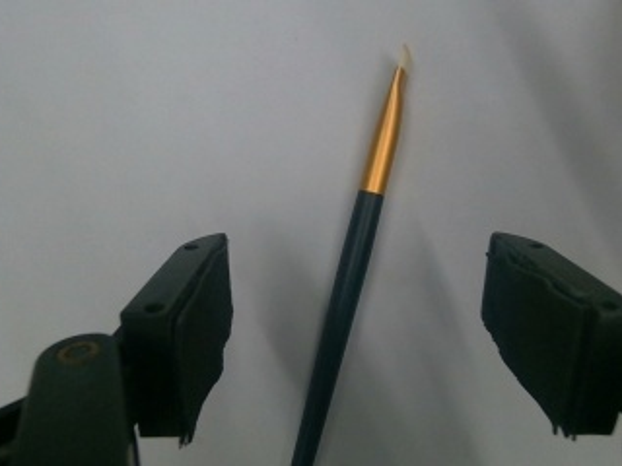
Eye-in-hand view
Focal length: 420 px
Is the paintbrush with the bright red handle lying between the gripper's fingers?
The paintbrush there has a dark handle, not a bright red one.

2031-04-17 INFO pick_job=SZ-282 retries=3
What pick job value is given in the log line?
SZ-282

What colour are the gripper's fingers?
The gripper's fingers are black.

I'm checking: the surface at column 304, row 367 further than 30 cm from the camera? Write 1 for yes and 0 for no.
0

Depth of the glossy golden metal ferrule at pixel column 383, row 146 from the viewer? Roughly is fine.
The depth is 12 cm.

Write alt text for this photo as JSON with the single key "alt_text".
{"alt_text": "A paintbrush with a dark handle and a gold ferrule lies on a pale surface between two black gripper fingers."}

